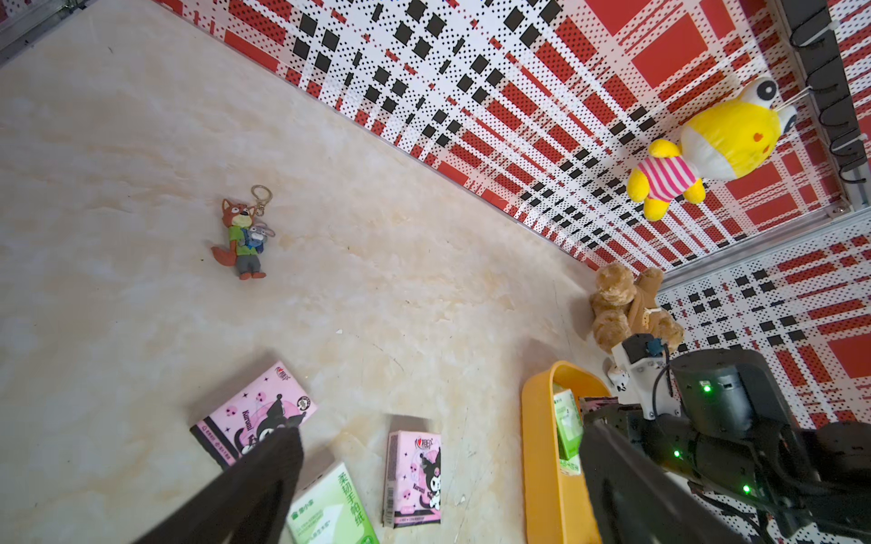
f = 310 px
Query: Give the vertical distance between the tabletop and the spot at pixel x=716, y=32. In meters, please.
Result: Its height is 0.386 metres.
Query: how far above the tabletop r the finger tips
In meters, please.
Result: The drop is 0.238 metres.
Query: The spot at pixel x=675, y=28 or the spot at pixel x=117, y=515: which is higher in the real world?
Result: The spot at pixel x=675, y=28 is higher.
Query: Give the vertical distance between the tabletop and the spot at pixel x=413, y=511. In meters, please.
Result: It's 0.023 metres up.
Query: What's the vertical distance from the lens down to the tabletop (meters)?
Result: The camera is at 0.325 metres.
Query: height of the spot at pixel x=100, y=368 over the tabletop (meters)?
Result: It's 0.000 metres up.
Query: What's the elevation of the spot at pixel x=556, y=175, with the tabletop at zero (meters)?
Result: Its height is 0.111 metres.
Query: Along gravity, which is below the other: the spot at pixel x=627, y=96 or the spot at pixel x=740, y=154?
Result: The spot at pixel x=627, y=96 is lower.
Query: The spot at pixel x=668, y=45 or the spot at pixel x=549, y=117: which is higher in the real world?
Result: It's the spot at pixel x=668, y=45.
